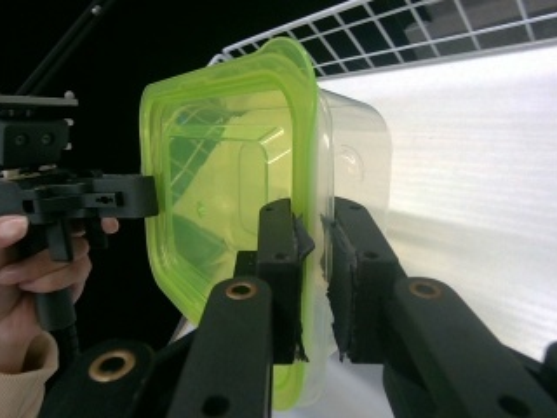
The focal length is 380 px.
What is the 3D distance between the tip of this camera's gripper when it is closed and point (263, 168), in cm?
7.6

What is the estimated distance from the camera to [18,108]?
24.6 cm

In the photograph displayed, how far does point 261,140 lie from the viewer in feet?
0.604

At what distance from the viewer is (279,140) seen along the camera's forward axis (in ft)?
0.580

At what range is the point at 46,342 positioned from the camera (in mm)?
305

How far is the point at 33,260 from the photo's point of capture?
10.06 inches

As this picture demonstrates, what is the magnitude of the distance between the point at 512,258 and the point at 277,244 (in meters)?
0.302

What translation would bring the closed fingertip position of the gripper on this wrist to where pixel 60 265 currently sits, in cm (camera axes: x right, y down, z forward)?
(-16.2, 3.3, 15.1)

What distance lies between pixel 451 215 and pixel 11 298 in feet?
1.212

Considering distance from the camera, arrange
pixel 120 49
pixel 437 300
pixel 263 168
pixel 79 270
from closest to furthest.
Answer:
pixel 437 300 → pixel 263 168 → pixel 79 270 → pixel 120 49

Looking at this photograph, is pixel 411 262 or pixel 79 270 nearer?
pixel 79 270

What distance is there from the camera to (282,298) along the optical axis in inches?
3.04

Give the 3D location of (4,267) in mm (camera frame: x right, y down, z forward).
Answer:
(-182, 39, 249)

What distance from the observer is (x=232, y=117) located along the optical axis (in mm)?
197

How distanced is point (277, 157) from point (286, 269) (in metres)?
0.106

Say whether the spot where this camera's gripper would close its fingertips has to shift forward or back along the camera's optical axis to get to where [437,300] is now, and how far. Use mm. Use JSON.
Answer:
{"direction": "back", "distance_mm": 46}

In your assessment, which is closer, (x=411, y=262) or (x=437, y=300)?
(x=437, y=300)

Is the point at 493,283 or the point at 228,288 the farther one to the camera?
the point at 493,283

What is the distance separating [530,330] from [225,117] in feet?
0.901

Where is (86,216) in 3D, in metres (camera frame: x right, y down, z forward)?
(-0.124, 0.005, 0.243)

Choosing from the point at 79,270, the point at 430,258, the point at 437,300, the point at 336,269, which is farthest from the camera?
the point at 430,258

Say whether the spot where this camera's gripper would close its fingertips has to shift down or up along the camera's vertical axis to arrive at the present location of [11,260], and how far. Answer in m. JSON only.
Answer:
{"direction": "down", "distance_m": 0.028}

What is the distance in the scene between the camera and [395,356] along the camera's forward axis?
7.1 centimetres

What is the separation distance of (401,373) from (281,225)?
4.2 cm

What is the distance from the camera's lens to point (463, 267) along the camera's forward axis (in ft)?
1.111

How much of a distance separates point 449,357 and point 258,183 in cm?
13.9

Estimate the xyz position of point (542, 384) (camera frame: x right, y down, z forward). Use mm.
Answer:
(39, 26, 55)
